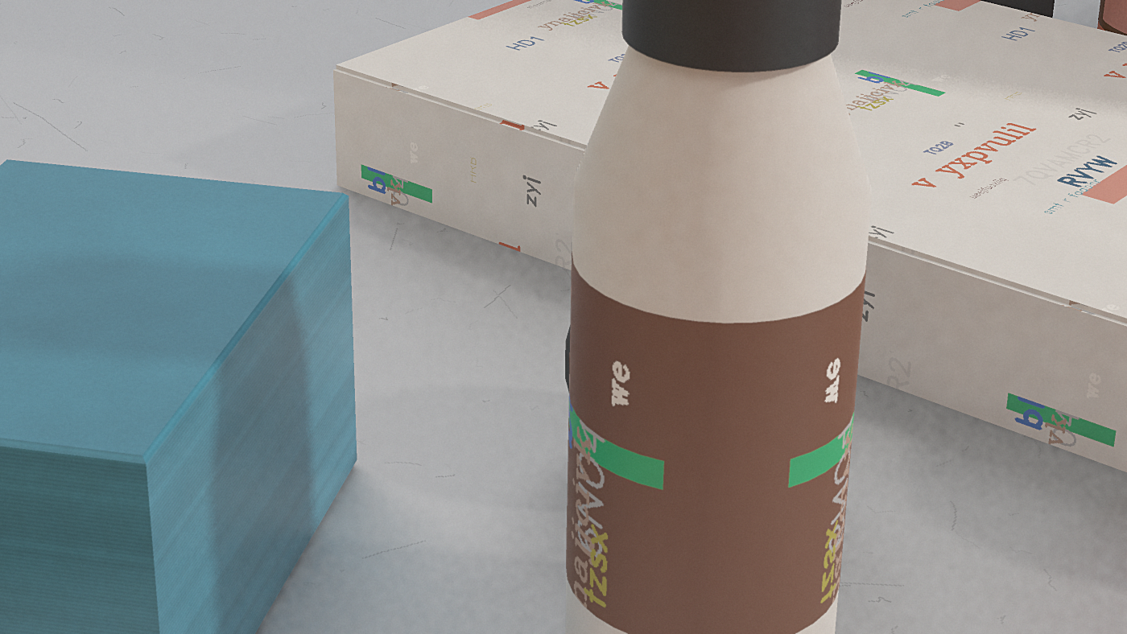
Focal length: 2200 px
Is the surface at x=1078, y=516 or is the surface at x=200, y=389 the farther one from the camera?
surface at x=1078, y=516
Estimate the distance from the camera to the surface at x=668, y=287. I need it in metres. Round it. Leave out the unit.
0.30
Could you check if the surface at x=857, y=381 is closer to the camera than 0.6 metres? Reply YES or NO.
YES
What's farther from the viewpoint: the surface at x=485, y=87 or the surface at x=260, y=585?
surface at x=485, y=87
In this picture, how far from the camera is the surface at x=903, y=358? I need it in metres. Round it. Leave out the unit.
0.43
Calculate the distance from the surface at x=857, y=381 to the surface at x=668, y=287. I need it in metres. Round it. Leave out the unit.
0.14
